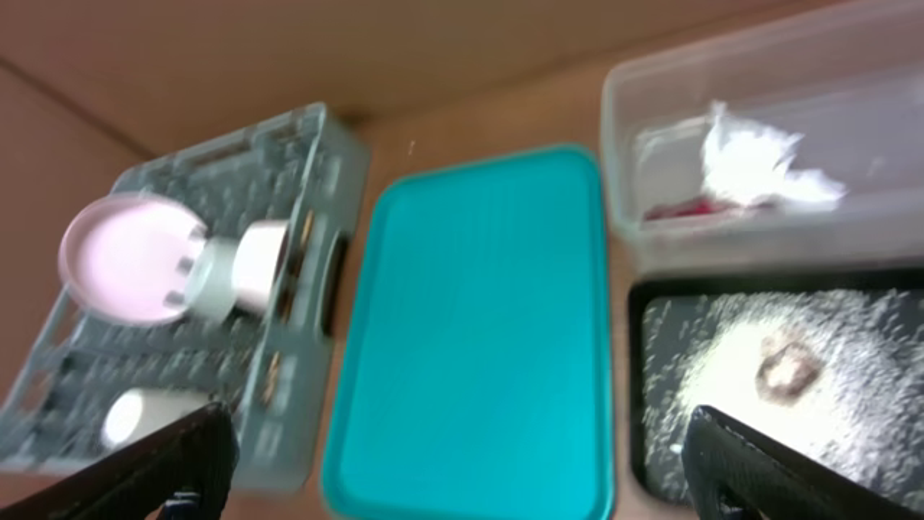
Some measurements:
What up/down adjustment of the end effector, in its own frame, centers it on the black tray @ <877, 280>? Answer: down: 9.8 cm
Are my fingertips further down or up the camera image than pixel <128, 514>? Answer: up
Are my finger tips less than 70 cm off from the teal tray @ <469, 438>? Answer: yes
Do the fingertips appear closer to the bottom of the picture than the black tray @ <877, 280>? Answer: yes
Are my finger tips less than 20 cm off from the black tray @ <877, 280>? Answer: no
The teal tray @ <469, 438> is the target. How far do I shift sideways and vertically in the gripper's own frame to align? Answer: right: 1.0 cm, down: 28.3 cm
